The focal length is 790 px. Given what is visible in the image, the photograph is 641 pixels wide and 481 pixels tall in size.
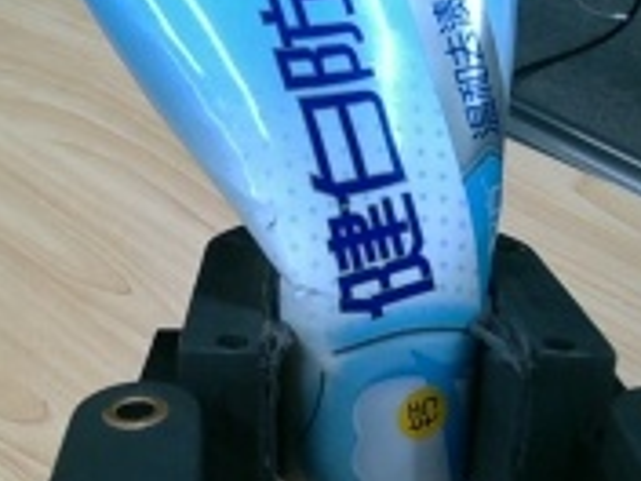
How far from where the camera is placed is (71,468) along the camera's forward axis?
6.4 cm

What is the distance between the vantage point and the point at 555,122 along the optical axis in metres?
1.31

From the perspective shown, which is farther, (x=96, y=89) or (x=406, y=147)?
(x=96, y=89)

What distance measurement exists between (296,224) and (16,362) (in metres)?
0.27

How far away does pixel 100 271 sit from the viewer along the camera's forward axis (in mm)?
352

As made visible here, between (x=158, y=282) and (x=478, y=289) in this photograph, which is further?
(x=158, y=282)

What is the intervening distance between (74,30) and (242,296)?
429 millimetres

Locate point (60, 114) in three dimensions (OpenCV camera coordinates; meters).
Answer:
(-0.141, -0.068, 0.424)

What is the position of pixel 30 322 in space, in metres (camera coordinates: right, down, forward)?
(-0.125, 0.035, 0.337)

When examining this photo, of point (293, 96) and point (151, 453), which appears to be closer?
point (151, 453)

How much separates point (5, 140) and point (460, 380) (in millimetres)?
378

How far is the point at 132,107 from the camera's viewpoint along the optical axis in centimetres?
42.3

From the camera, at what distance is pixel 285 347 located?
0.279ft

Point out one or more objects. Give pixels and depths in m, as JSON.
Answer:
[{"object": "tube", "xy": [329, 100], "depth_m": 0.087}]

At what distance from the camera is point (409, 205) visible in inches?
3.45

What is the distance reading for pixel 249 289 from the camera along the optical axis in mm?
89

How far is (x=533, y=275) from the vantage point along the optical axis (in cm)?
9.4
